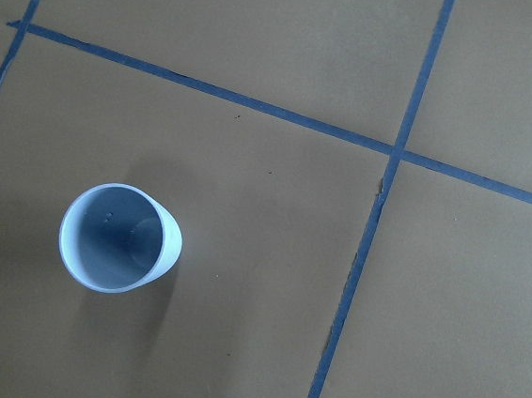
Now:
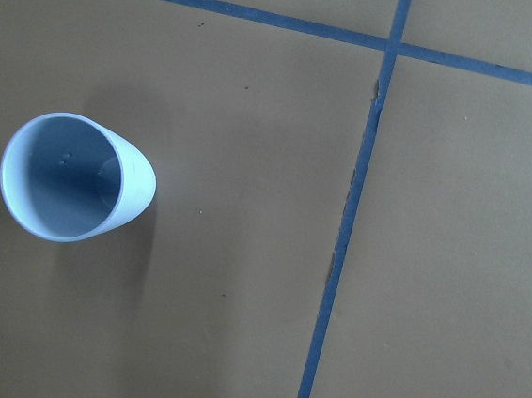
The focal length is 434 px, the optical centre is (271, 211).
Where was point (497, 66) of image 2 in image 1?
[485, 178]
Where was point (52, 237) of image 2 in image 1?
[94, 286]
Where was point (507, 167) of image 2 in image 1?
[489, 265]
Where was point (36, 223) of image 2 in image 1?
[82, 273]
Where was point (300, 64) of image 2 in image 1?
[317, 158]
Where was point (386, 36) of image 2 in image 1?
[392, 143]
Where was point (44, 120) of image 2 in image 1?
[105, 188]
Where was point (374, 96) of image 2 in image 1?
[378, 192]
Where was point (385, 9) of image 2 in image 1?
[393, 122]
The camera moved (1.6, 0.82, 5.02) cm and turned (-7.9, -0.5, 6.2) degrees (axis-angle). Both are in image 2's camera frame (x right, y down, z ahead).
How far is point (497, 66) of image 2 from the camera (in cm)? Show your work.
Same point in image 1: (485, 178)
Lens distortion: small
Corrected for the turn = (485, 178) rotated by (7.9, 0.5, -6.2) degrees = (487, 93)
Parallax in y = 93 − 66 = 27 px
Pixels from centre = 93 − 211 = -118 px
Depth = (focal length × move down − pixels from centre × move ahead) ÷ parallax = (434 × 0.82 − (-118) × 5.02) ÷ 27 = (355.88 − (-592.36)) ÷ 27 = 948.24 ÷ 27 = 35.1 cm
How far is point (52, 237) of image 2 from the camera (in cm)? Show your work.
Same point in image 1: (94, 286)
Lens distortion: small
Corrected for the turn = (94, 286) rotated by (7.9, 0.5, -6.2) degrees = (107, 243)
Parallax in x = 107 − 52 = 55 px
Pixels from centre = 107 − 271 = -164 px
Depth = (focal length × move right − pixels from centre × move ahead) ÷ parallax = (434 × 1.6 − (-164) × 5.02) ÷ 55 = (694.4 − (-823.28)) ÷ 55 = 1517.68 ÷ 55 = 27.6 cm
